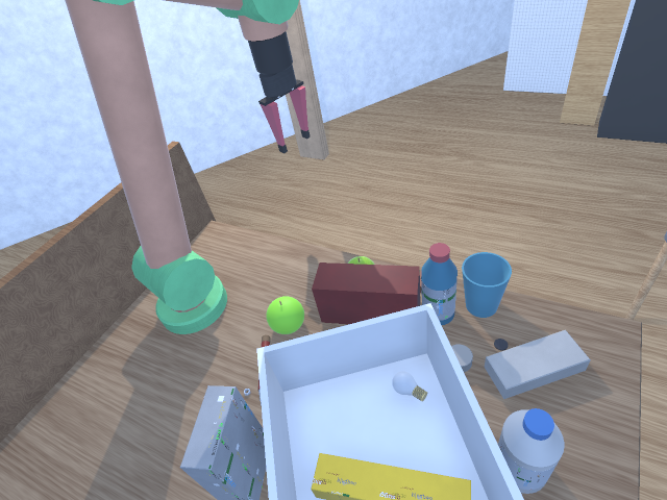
**Is the box at x=381, y=481 or the point at x=265, y=7 the nearer one?**
The box at x=381, y=481

**Answer this for the image: the bottle at x=530, y=448 closer to the camera than the block at x=364, y=291? True or false?**
True

**Depth estimate for the bulb at x=408, y=385, please.**
63.2 cm

**closer one? the point at x=438, y=416 / the point at x=665, y=341**
The point at x=438, y=416

